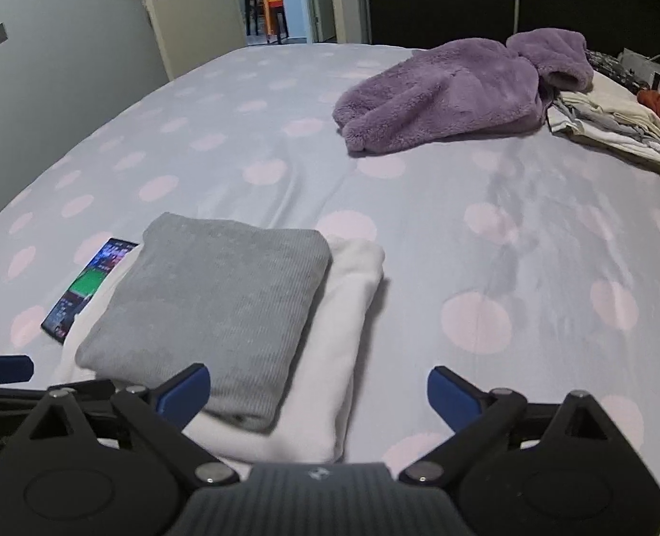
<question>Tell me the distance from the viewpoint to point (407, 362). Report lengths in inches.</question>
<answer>10.9</answer>
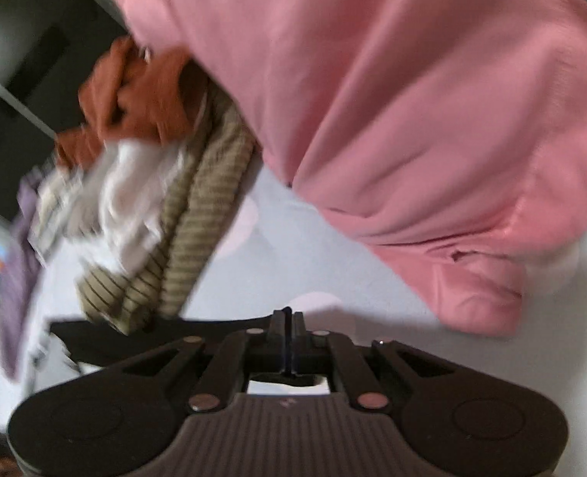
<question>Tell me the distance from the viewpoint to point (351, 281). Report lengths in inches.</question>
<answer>8.4</answer>
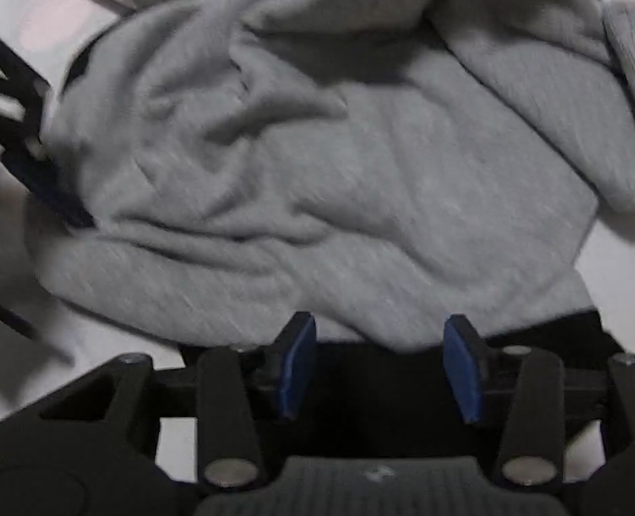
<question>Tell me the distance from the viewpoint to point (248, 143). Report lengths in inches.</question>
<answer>8.9</answer>
